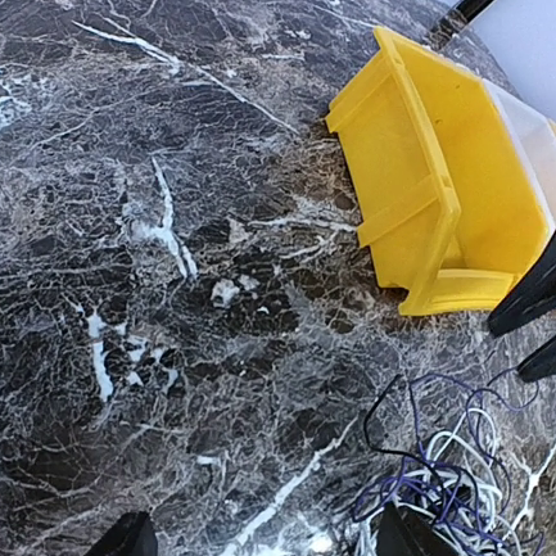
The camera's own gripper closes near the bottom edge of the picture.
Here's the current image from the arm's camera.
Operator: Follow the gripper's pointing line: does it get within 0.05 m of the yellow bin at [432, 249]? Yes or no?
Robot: No
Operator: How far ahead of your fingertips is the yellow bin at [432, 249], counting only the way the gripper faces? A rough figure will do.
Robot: 14 cm
